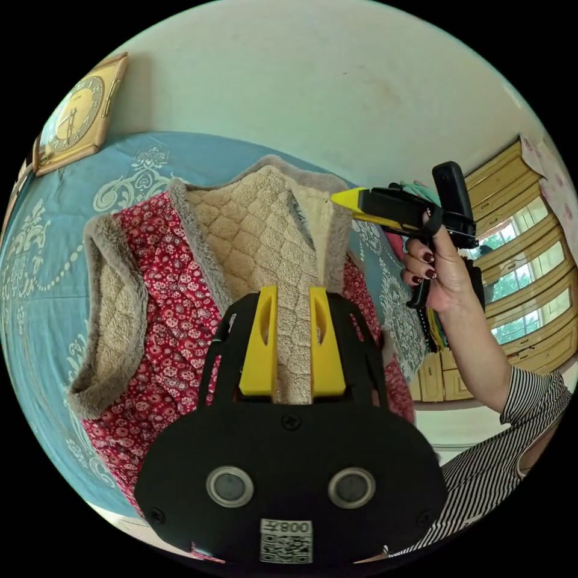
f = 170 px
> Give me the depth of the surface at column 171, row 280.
9.3 in from the camera.
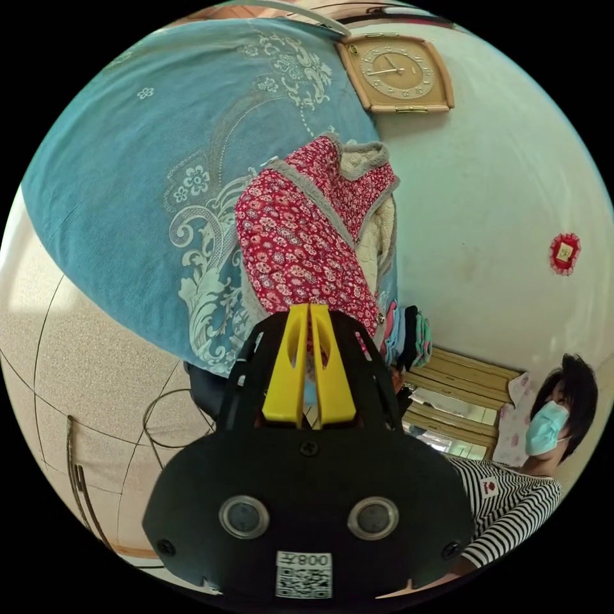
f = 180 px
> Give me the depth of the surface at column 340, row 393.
2.7 in from the camera.
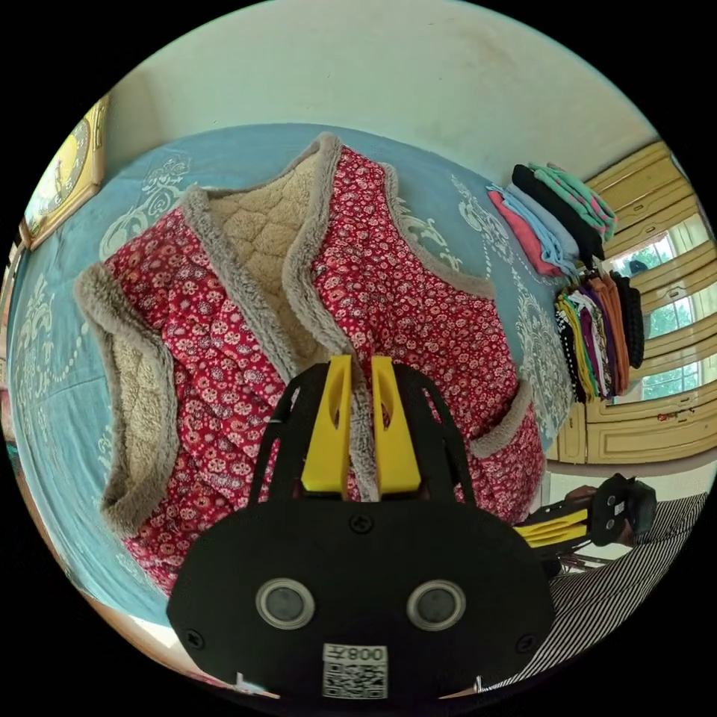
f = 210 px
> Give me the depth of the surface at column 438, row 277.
11.5 in from the camera.
